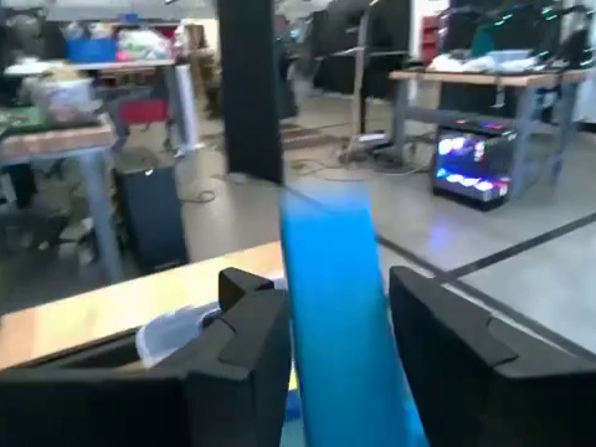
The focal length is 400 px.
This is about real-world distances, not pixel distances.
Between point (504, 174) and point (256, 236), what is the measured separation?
1.723 metres

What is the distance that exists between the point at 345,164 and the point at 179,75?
1.870 metres

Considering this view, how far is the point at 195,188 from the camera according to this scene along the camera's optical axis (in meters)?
3.237

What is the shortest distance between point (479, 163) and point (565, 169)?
126.6 cm

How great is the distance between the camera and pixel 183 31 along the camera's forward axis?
4.679m

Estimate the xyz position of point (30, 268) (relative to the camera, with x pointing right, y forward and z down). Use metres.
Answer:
(-1.274, 1.929, 0.216)

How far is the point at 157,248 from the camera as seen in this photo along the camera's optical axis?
6.763 feet

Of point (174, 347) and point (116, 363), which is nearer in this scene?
point (174, 347)

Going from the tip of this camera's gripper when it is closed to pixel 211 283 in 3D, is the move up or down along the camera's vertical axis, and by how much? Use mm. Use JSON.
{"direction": "down", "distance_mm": 47}

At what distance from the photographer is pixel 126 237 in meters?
2.136

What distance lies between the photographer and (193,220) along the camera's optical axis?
8.748ft

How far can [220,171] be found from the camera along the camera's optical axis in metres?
3.615

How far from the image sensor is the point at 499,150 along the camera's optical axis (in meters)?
2.625

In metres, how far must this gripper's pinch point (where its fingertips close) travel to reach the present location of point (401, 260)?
2.036

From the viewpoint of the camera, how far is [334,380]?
0.088 metres

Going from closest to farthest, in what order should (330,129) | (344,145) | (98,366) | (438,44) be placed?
(98,366), (438,44), (344,145), (330,129)

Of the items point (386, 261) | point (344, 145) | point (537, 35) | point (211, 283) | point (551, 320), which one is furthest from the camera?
point (344, 145)

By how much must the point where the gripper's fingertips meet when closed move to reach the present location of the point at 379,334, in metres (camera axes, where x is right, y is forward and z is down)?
(0.006, -0.017, 0.006)

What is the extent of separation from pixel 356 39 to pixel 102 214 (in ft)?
9.738

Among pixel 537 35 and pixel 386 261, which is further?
pixel 537 35

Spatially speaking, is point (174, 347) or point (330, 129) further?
point (330, 129)

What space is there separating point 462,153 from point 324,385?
114.71 inches

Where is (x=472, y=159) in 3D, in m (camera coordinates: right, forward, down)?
(1.167, 2.686, -0.427)

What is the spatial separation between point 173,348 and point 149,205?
5.996ft

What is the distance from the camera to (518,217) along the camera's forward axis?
2502 mm

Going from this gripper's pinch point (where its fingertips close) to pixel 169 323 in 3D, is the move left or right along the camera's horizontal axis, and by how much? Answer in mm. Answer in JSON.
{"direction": "left", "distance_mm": 99}

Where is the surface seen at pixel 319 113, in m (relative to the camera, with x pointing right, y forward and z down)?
(0.275, 5.104, -1.382)
